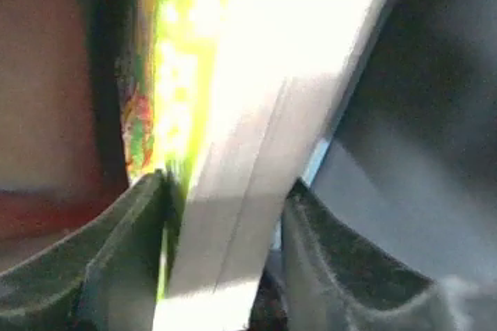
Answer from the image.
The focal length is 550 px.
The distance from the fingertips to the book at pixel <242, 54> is 5.7cm.
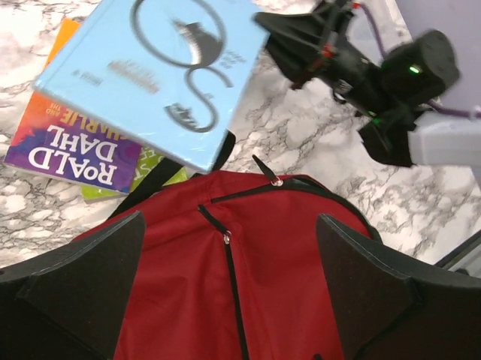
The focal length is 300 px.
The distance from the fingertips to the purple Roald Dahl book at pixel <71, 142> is 27.7cm.
